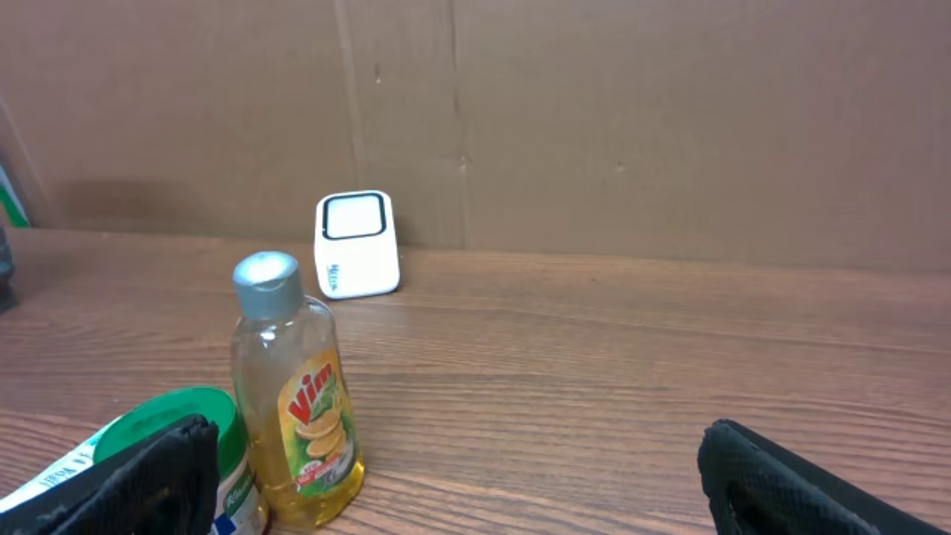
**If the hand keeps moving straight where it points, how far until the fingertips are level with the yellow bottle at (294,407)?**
12.5 centimetres

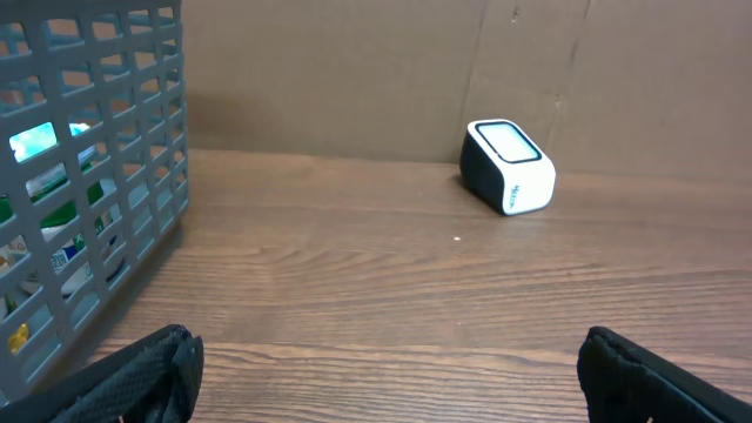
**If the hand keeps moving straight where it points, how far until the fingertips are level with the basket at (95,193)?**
15.3 centimetres

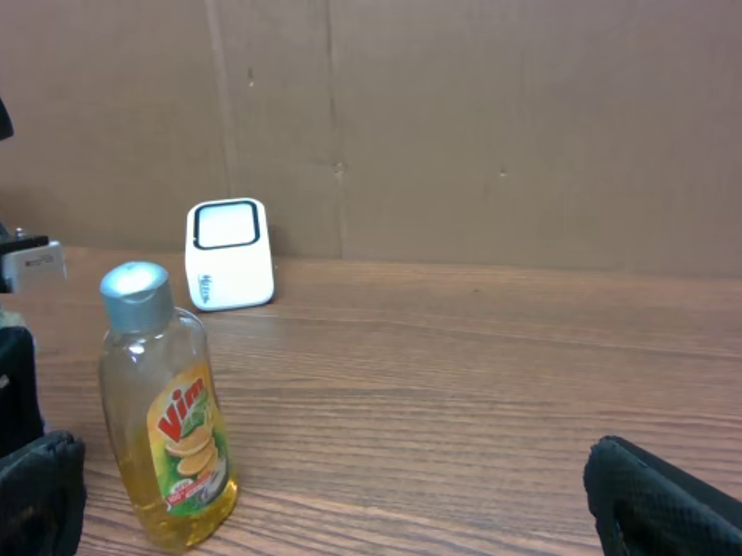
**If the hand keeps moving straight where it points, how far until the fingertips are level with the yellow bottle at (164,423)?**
12.5 centimetres

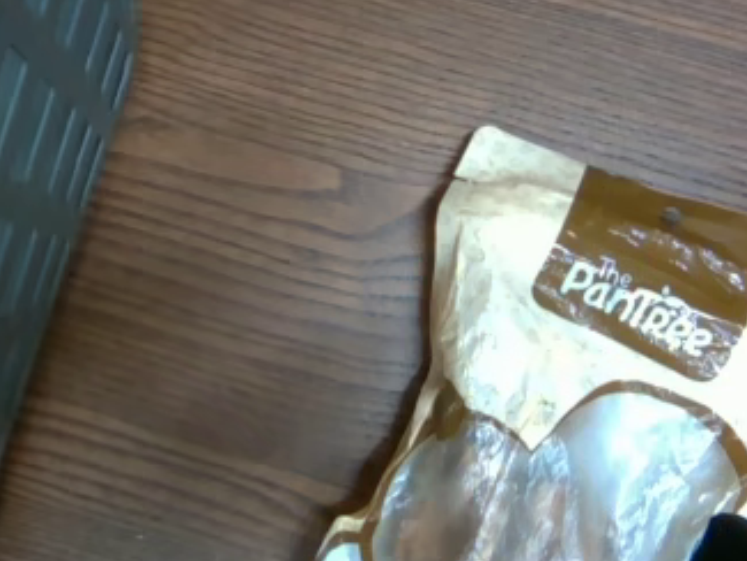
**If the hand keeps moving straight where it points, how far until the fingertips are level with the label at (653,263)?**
17.0 centimetres

